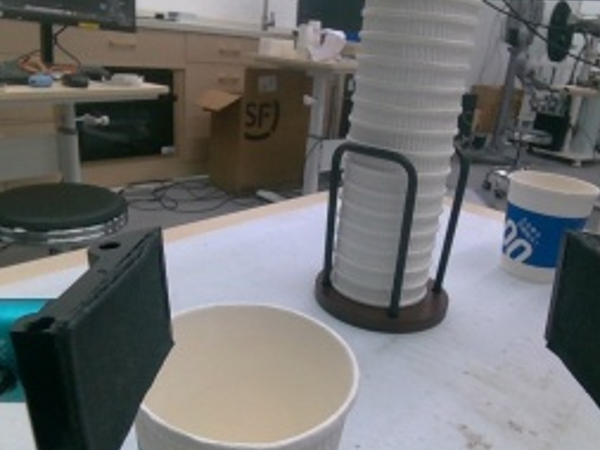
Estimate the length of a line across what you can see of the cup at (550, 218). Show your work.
True span ≈ 10.7 cm
Opposite edges: (545, 279), (554, 173)
Span in pixels = sqrt((554 - 545)^2 + (279 - 173)^2) = 106 px
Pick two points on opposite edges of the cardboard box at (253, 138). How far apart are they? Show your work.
True span ≈ 61.7 cm
Opposite edges: (253, 69), (253, 190)
Span in pixels = 190 - 69 = 121 px
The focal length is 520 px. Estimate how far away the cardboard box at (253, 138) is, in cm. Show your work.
Distance from the camera = focal length * true span / span in pixels = 520 * 61.7 / 121 = 265.2 cm
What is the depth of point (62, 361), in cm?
6.6
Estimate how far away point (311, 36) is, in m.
2.286
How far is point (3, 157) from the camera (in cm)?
173.2
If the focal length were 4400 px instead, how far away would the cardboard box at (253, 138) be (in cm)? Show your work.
Distance from the camera = focal length * true span / span in pixels = 4400 * 61.7 / 121 = 2243.6 cm
